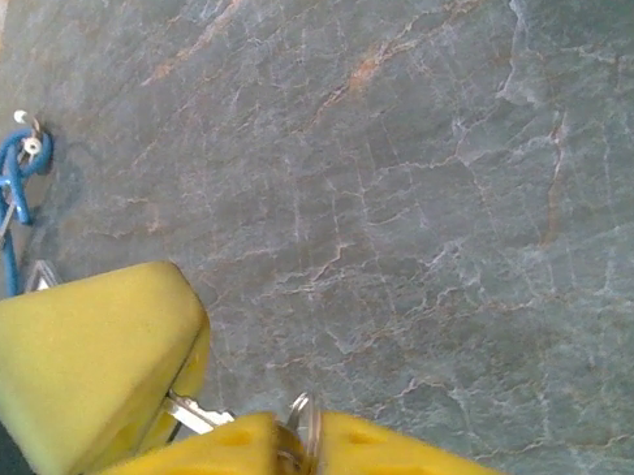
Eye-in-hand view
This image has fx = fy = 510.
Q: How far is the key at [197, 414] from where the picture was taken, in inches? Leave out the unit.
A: 4.5
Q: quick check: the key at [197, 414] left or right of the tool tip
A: left
